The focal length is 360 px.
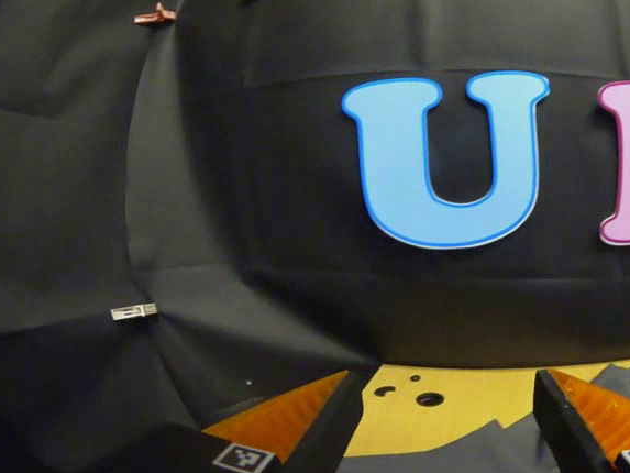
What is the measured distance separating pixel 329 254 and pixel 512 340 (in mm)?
395

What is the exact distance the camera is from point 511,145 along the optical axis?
450 millimetres

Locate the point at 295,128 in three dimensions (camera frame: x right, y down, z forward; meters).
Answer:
(-0.044, -0.210, 0.595)

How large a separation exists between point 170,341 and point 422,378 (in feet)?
1.788

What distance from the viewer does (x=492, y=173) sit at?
474 millimetres

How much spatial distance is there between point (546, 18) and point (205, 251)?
2.661 feet

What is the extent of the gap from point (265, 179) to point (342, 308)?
31.1cm

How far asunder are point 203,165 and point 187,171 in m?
0.051

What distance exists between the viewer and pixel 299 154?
1.981ft

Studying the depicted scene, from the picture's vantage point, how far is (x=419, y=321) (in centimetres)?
63.1

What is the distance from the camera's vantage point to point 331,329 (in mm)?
719

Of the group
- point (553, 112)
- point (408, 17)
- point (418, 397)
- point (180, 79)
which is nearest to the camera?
point (553, 112)

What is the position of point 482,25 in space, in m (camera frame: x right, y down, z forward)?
(0.233, -0.388, 0.423)

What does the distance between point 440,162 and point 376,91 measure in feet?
0.552

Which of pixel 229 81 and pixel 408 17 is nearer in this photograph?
pixel 408 17

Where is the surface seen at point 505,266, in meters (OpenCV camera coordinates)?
(0.305, 0.060, 0.509)

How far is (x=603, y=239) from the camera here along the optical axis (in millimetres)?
416

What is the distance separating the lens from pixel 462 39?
44.3cm

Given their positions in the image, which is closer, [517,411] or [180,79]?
[517,411]

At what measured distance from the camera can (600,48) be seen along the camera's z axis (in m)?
0.344

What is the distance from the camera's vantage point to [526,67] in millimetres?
411

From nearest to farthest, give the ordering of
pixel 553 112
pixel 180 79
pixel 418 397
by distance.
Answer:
pixel 553 112 < pixel 418 397 < pixel 180 79

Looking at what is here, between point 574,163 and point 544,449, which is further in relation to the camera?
point 574,163
